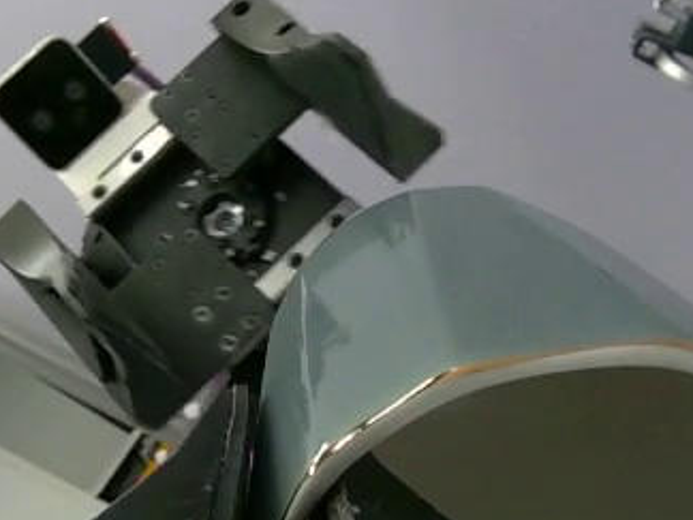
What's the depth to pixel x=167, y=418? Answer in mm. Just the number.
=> 266
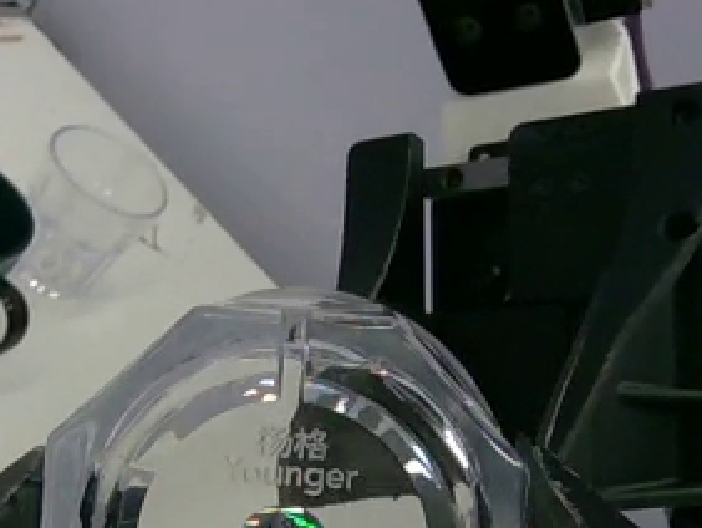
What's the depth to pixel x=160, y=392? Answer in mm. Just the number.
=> 121
